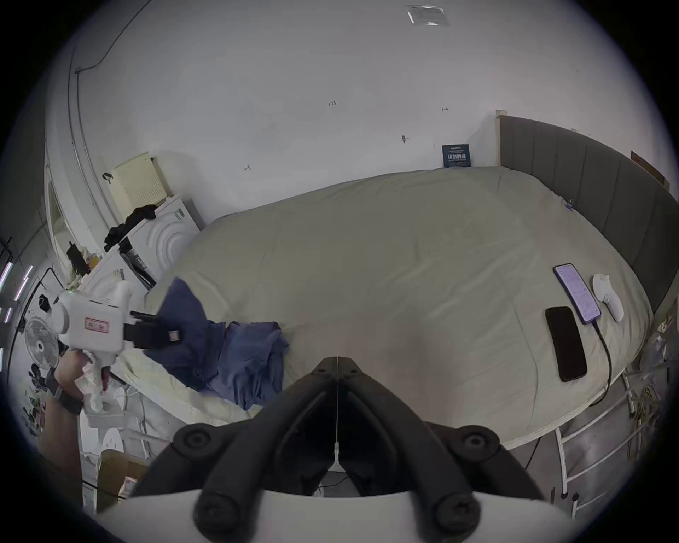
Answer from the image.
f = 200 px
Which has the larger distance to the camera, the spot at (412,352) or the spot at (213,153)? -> the spot at (213,153)
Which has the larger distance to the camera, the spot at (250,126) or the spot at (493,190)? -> the spot at (250,126)
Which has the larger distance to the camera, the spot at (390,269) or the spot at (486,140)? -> the spot at (486,140)
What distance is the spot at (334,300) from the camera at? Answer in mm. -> 422 mm
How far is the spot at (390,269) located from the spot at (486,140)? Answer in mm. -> 1136 mm
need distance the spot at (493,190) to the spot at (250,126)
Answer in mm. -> 1300 mm
